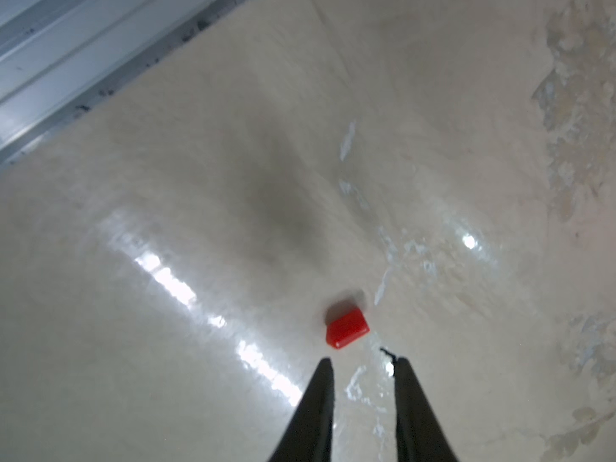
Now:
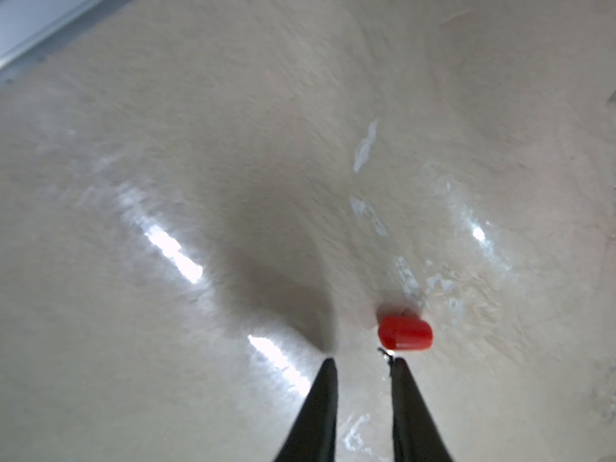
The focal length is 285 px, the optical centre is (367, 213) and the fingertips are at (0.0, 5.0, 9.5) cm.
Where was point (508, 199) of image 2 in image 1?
[463, 177]
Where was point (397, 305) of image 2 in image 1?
[381, 267]
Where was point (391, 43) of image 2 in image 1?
[362, 64]
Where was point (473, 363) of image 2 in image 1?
[449, 318]
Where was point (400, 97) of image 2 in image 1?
[371, 103]
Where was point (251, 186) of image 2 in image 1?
[264, 173]
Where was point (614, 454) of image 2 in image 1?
[587, 406]
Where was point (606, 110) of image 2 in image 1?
[530, 105]
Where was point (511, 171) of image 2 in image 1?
[461, 155]
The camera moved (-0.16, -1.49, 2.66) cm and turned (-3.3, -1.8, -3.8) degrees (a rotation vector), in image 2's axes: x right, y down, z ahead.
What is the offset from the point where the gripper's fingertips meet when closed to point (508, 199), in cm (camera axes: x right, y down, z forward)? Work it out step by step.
Match in image 1: (463, 177)
Lens distortion: small
With the camera's turn undone = (463, 177) rotated by (3.3, 1.8, 3.8) degrees = (477, 167)
Parallax in y = 167 - 199 = -32 px
Pixels from centre = 167 - 213 = -46 px
Depth = (focal length * move down - pixels from centre * move ahead) / parallax = (285 * (-1.49) - (-46) * 2.66) / (-32) = (-424.65 - (-122.36)) / (-32) = -302.29 / (-32) = 9.4 cm
Right of the camera = (x - centre x) * depth / focal length = (508 - 367) * 9.4 / 285 = 4.7 cm
Down from the camera = (y - centre y) * depth / focal length = (199 - 213) * 9.4 / 285 = -0.5 cm
From the fingertips = (right, down, depth) - fingertips = (4.7, -0.5, 9.4) - (0.0, 5.0, 9.5) = (4.7, -5.5, -0.1) cm
Between the fingers? no
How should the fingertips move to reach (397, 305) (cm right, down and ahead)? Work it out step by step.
Match in image 1: (381, 267)
Lens distortion: small
With the camera's turn undone = (381, 267) rotated by (3.3, 1.8, 3.8) degrees = (387, 251)
Parallax in y = 251 - 305 = -54 px
Pixels from centre = 251 - 213 = 38 px
Depth = (focal length * move down - pixels from centre * move ahead) / parallax = (285 * (-1.49) - 38 * 2.66) / (-54) = (-424.65 - 101.08) / (-54) = -525.73 / (-54) = 9.7 cm
Right of the camera ~ 1.0 cm
Down from the camera ~ 2.9 cm
From the fingertips = (right, down, depth) - fingertips = (1.0, 2.9, 9.7) - (0.0, 5.0, 9.5) = (1.0, -2.1, 0.2) cm
Between the fingers? maybe
